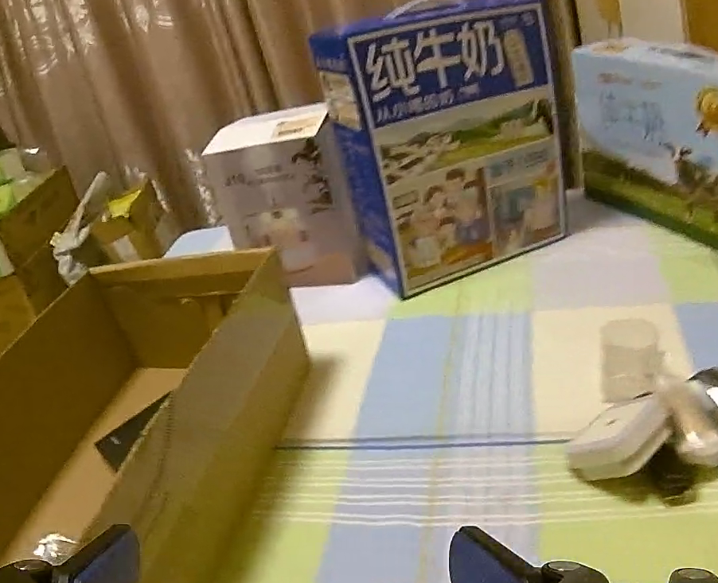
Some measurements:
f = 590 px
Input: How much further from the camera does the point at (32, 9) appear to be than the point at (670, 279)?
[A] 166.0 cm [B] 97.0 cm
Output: [B] 97.0 cm
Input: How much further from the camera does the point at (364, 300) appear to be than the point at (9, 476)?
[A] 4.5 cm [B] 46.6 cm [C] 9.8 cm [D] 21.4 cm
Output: [D] 21.4 cm
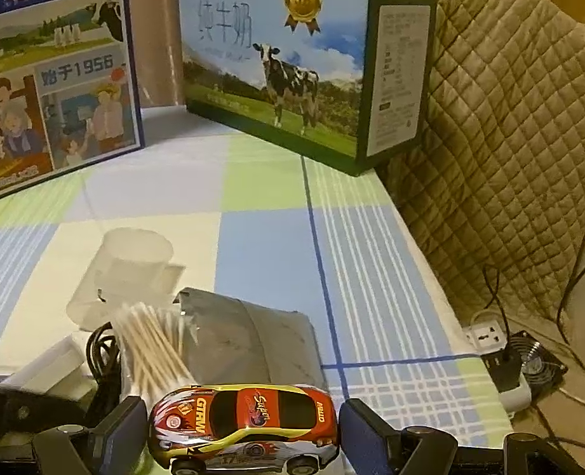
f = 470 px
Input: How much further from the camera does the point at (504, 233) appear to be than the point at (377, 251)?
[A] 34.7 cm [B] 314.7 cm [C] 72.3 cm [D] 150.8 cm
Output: [A] 34.7 cm
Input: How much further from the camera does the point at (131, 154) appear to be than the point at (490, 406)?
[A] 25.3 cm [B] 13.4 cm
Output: [A] 25.3 cm
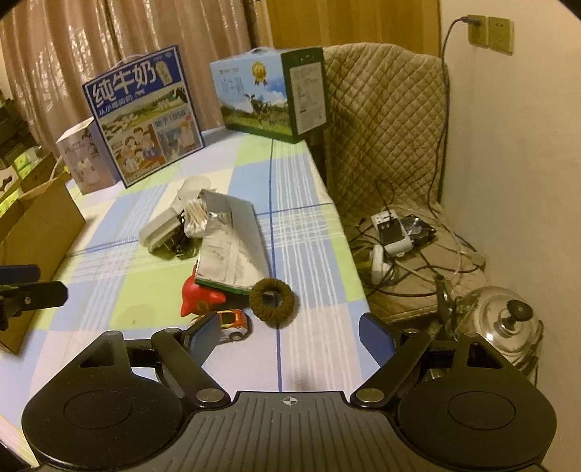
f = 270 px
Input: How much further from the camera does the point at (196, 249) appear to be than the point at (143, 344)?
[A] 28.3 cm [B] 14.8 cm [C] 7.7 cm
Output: [A] 28.3 cm
